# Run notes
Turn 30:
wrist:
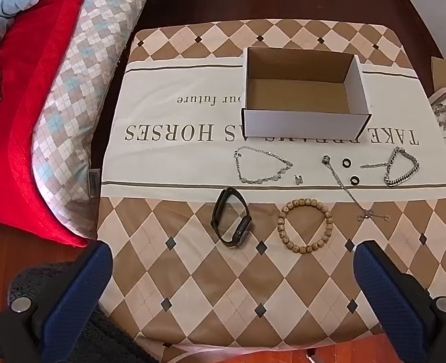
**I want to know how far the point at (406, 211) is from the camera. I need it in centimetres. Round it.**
38

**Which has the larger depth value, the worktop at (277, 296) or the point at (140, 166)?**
point at (140, 166)

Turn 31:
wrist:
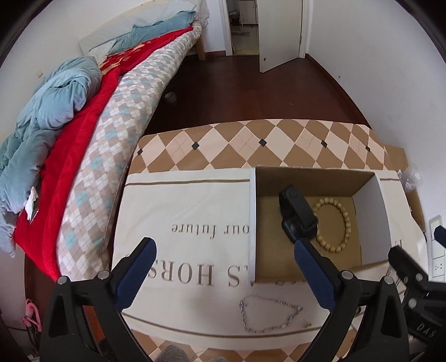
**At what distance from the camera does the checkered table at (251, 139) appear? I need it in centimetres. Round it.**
30

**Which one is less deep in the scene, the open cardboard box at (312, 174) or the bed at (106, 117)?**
open cardboard box

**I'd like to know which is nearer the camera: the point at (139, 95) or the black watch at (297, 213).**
black watch at (297, 213)

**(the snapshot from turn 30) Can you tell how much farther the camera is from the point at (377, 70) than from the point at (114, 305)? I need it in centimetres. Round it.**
11

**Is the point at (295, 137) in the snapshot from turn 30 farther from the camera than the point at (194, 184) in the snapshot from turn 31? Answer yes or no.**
yes

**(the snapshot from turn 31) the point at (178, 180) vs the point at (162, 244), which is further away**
point at (178, 180)

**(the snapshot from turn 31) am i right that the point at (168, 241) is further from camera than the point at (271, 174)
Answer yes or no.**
yes

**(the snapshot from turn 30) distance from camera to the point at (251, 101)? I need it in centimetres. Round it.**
46

